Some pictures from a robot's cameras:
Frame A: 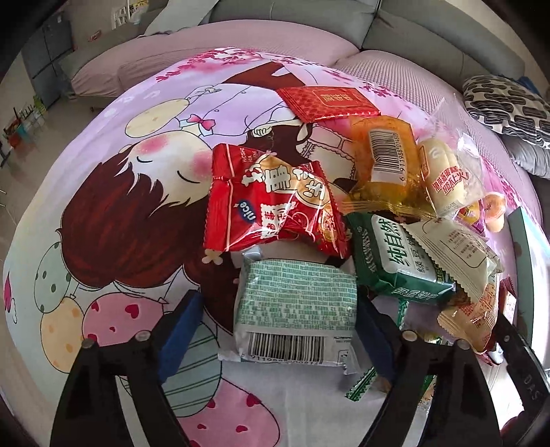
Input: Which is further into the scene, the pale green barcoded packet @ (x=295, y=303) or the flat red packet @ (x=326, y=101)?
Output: the flat red packet
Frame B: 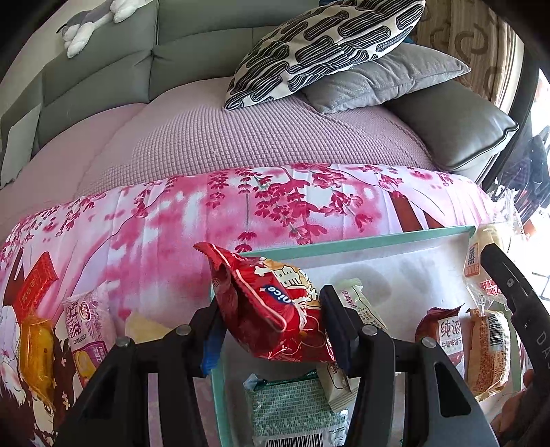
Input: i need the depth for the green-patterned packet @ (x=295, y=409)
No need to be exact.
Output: approx. 9 centimetres
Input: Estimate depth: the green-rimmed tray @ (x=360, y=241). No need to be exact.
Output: approx. 16 centimetres
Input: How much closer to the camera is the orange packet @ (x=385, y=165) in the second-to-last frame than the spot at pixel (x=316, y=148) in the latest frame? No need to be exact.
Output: 16 centimetres
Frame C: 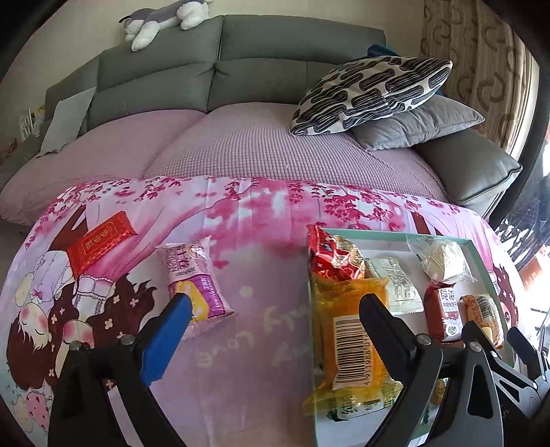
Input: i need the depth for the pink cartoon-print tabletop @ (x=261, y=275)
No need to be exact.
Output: approx. 22 centimetres
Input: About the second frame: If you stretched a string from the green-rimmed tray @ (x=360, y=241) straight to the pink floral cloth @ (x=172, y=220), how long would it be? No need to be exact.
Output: approx. 18 centimetres
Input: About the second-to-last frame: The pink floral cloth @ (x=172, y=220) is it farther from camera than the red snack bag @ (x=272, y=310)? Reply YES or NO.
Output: YES
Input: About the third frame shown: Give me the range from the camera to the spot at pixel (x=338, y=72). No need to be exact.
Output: approx. 40 centimetres
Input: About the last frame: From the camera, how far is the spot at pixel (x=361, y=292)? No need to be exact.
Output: approx. 14 centimetres
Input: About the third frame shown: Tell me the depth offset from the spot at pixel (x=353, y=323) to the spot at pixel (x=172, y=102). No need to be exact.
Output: approx. 59 centimetres
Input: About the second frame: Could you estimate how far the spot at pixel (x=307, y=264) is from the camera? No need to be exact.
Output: approx. 17 centimetres
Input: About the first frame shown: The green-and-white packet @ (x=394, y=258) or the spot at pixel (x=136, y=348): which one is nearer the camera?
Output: the spot at pixel (x=136, y=348)
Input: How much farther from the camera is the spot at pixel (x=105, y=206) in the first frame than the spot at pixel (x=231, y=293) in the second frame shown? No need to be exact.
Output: 4 centimetres
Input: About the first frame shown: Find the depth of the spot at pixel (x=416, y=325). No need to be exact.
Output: approx. 11 centimetres
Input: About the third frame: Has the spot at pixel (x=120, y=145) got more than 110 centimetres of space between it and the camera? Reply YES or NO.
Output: NO
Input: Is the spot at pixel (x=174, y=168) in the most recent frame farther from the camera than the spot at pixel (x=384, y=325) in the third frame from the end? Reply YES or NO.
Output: YES
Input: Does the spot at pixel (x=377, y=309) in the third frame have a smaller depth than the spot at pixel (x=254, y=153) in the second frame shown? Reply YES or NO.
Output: YES
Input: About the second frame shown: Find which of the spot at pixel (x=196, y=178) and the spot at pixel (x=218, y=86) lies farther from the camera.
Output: the spot at pixel (x=218, y=86)
